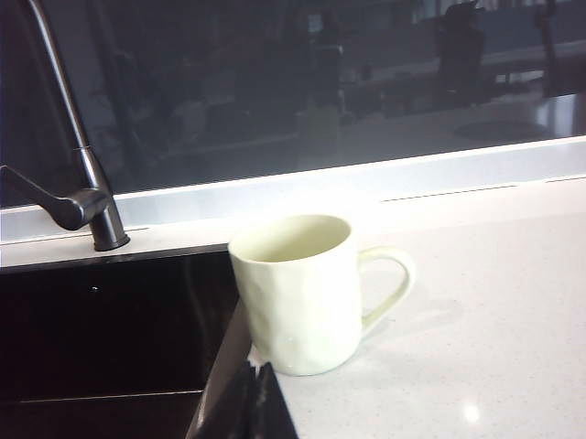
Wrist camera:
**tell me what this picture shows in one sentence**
a pale cream mug sits on a light countertop at the edge of a dark sink, with a dark faucet on the left and a dark glossy panel behind.

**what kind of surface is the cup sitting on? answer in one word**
countertop

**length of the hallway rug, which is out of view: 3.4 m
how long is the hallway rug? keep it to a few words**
3.4 m long

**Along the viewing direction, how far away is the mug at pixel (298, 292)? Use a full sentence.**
The distance from the camera to the mug at pixel (298, 292) is 10.2 inches.

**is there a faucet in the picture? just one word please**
yes

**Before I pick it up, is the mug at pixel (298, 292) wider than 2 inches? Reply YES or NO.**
YES

